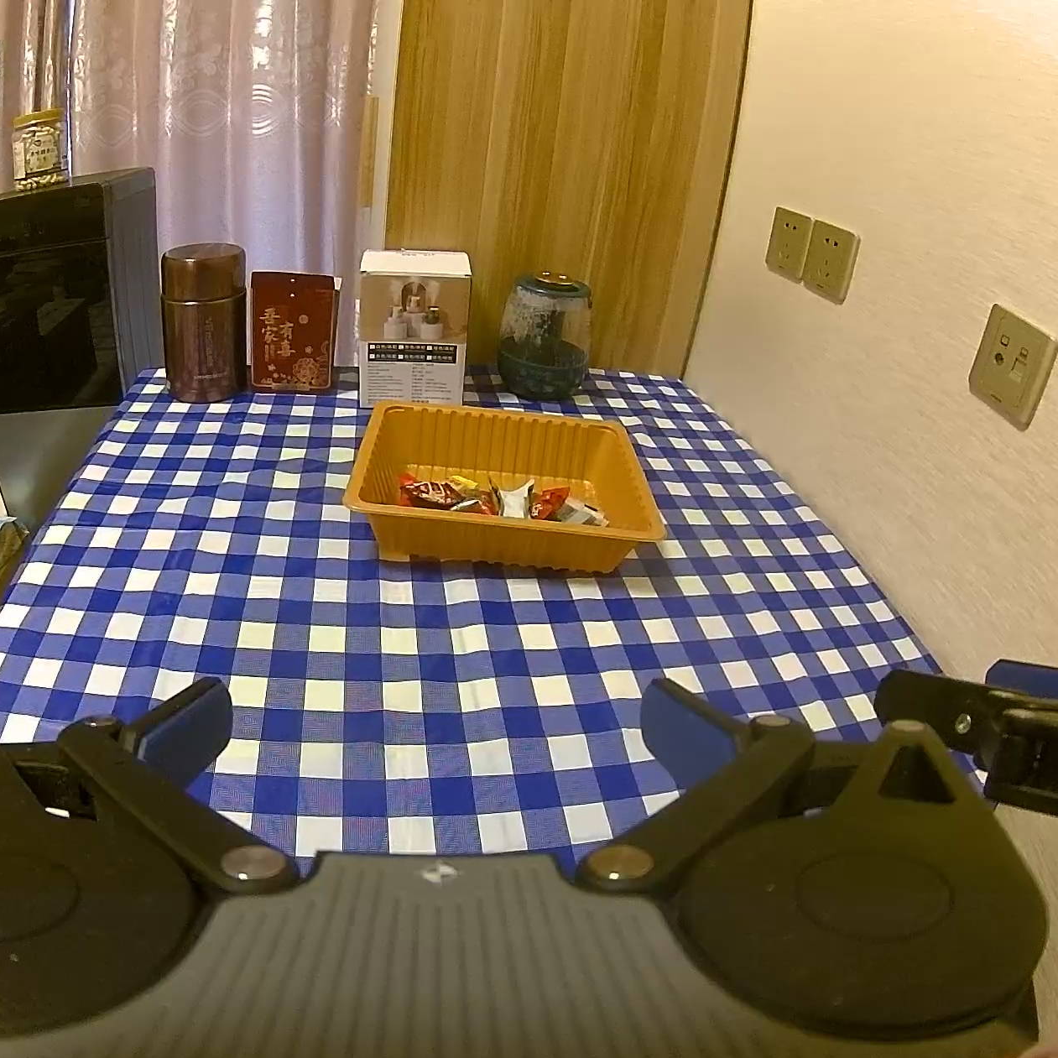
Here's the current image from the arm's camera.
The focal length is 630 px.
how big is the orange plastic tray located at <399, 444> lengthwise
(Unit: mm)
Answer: That's around 276 millimetres.
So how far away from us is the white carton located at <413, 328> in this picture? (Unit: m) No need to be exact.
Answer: The white carton located at <413, 328> sits about 0.73 metres away.
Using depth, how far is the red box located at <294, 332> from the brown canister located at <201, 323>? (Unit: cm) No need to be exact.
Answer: I'd say 12 centimetres.
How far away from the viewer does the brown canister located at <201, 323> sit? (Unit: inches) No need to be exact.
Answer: I'd estimate 28 inches.
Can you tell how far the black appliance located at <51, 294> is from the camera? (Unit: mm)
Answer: I'd estimate 811 millimetres.
